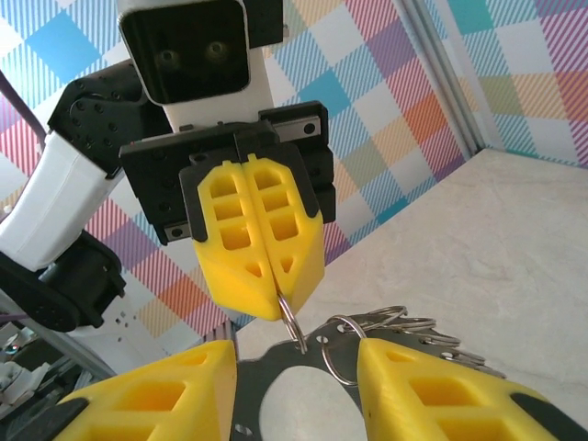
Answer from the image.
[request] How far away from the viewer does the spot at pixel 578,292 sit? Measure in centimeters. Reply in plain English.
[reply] It's 45cm away.
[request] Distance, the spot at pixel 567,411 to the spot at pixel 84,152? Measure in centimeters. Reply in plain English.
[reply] I get 52cm.
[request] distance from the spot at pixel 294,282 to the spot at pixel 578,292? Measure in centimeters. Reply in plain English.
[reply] The distance is about 49cm.
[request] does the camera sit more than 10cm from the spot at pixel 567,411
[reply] Yep
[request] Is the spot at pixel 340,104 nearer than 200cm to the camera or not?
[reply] Yep
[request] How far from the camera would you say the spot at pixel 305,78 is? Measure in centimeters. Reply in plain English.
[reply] It's roughly 74cm from the lens.
